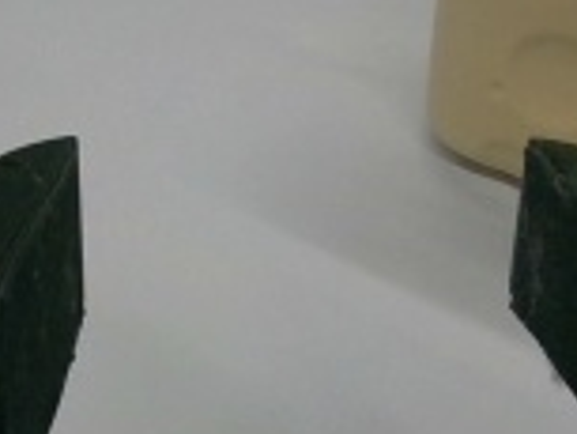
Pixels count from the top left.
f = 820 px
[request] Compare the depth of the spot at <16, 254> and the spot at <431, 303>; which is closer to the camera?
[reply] The spot at <16, 254>.
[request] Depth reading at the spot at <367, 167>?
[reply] 257 mm.
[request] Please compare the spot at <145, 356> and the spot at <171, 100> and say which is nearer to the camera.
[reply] The spot at <145, 356>.
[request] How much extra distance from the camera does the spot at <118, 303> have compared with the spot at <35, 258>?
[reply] 143 mm.
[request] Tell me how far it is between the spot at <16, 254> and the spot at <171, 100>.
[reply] 213 mm.
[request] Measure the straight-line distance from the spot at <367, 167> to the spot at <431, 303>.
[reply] 54 mm.
